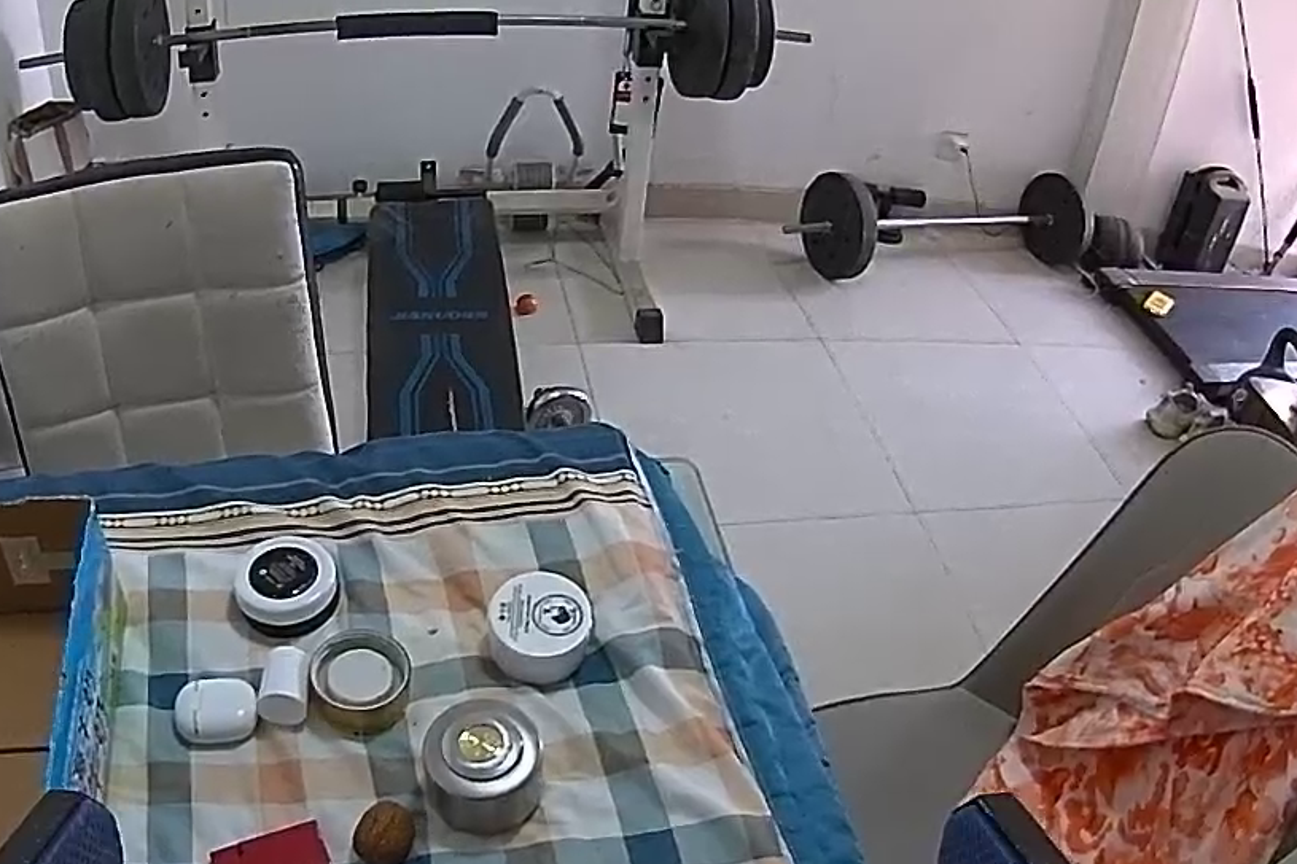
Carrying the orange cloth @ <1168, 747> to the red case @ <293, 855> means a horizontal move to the left in the frame.
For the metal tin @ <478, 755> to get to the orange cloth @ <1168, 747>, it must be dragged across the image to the right.
